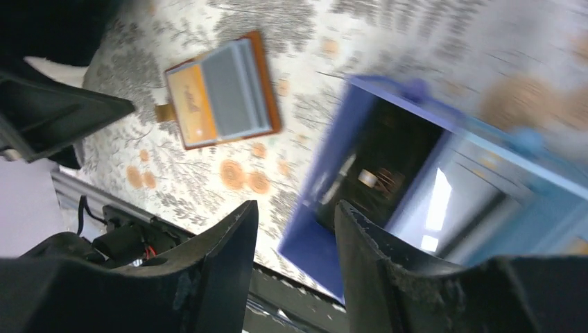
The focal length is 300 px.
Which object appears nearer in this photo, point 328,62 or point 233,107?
point 328,62

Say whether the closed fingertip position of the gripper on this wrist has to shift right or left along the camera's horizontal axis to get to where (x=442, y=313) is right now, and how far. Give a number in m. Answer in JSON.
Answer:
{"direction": "right", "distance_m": 0.023}

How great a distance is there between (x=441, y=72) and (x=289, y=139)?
15.3 cm

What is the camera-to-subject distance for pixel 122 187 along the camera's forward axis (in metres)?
0.512

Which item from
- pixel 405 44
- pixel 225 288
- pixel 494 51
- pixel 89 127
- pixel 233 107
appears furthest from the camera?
pixel 233 107

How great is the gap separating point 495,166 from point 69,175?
718mm

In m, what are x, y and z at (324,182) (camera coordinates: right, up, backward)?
(0.024, -0.011, -0.263)

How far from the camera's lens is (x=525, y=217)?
22.2 cm

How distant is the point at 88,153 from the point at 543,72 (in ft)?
2.104

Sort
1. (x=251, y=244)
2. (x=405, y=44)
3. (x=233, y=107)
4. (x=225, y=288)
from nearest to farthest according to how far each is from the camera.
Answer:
1. (x=225, y=288)
2. (x=251, y=244)
3. (x=405, y=44)
4. (x=233, y=107)

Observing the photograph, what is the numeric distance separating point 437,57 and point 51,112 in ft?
1.050

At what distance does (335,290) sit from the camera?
253 millimetres

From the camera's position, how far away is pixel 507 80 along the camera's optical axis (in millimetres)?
212

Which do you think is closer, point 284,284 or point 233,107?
point 233,107

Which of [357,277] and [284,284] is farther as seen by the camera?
[284,284]

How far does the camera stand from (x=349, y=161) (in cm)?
27.0

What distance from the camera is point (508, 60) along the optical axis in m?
0.208

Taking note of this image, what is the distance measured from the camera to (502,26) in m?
0.205

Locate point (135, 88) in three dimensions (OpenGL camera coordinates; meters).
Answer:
(-0.227, 0.115, -0.419)

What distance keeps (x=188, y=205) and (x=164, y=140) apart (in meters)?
0.098

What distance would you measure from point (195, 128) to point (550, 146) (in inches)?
13.43

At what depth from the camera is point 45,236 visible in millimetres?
662

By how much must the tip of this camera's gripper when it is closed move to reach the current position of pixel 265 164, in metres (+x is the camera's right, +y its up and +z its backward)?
(-0.035, 0.025, -0.193)

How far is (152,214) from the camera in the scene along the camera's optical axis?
495 millimetres

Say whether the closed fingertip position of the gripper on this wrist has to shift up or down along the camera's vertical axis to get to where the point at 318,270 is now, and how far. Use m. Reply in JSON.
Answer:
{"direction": "down", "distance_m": 0.070}

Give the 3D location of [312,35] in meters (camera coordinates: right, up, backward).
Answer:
(0.014, 0.123, -0.273)

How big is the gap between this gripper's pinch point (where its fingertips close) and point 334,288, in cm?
13.7
